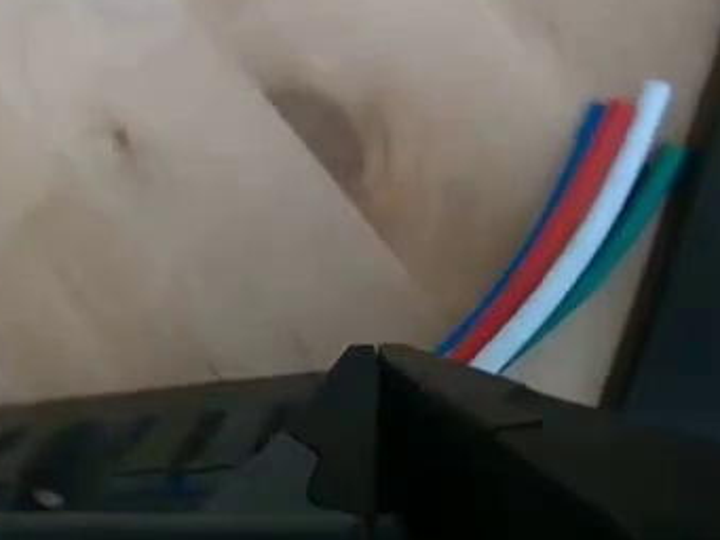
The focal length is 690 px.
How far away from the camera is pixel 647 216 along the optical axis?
132 millimetres

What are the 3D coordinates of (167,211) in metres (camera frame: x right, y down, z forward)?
(-0.041, -0.012, 0.141)

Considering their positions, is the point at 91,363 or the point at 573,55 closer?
the point at 573,55

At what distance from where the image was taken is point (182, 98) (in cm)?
13.5

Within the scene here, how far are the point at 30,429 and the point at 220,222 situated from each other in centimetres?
6.3

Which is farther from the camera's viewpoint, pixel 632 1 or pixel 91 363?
pixel 91 363

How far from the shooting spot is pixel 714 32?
12.5cm

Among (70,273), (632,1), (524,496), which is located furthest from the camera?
(70,273)

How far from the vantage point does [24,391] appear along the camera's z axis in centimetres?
15.4

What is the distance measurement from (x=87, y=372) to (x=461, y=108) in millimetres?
99

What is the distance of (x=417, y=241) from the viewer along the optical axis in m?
0.138

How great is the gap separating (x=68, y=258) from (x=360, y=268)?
64 mm

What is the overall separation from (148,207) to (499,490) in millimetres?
102

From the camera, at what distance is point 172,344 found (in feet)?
0.485

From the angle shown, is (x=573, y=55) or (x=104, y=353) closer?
(x=573, y=55)

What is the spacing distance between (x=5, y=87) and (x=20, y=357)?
61 mm

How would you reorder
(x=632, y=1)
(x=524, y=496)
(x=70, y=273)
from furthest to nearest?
(x=70, y=273) → (x=632, y=1) → (x=524, y=496)

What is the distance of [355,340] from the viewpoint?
5.67 inches

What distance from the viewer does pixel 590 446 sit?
0.205 feet

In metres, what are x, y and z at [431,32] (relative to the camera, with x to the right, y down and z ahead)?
(0.013, -0.045, 0.129)

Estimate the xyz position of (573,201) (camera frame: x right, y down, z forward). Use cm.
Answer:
(4.0, -1.3, 13.1)

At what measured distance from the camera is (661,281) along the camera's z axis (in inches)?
5.36

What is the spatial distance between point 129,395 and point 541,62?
11.0 centimetres
